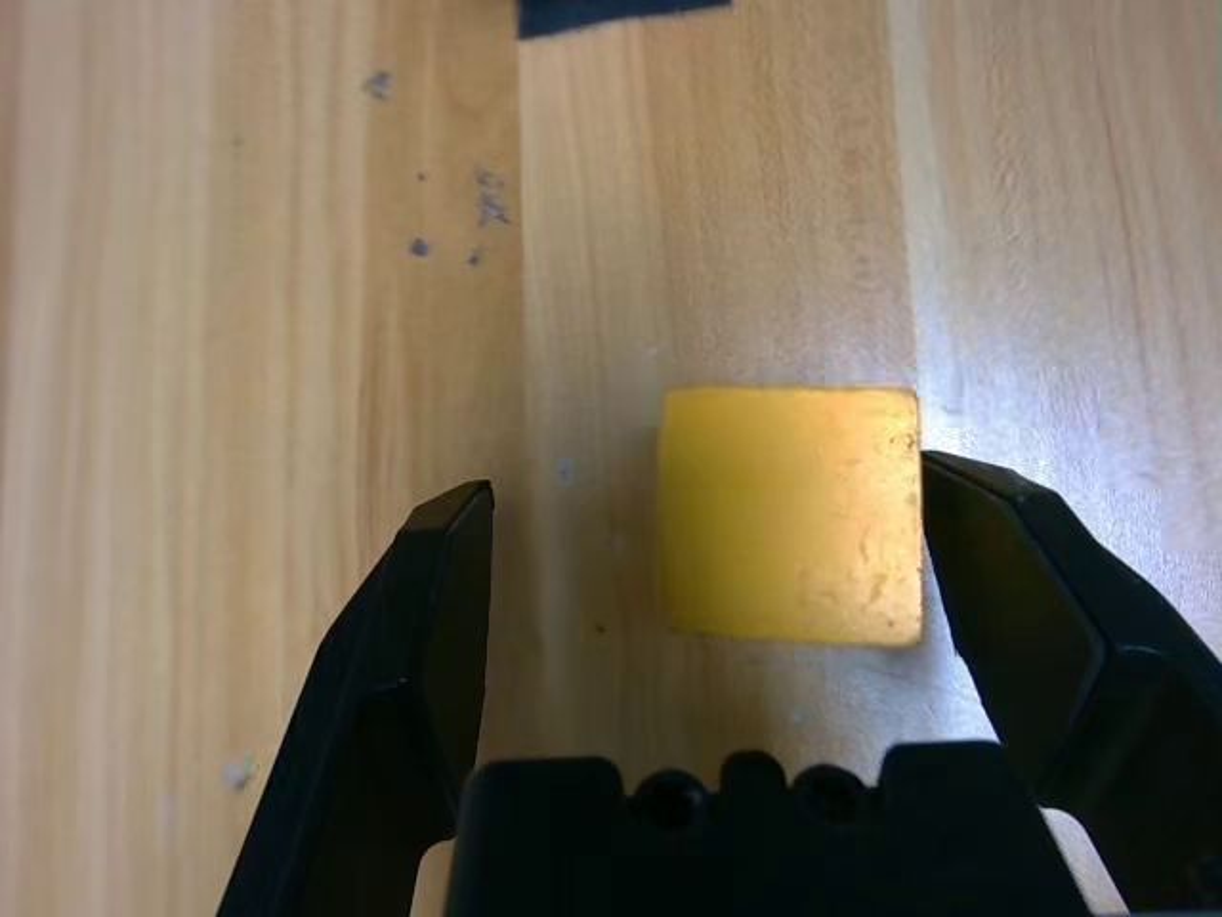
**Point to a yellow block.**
(791, 514)

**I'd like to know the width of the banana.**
I can't spot any banana.

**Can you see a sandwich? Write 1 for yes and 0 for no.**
0

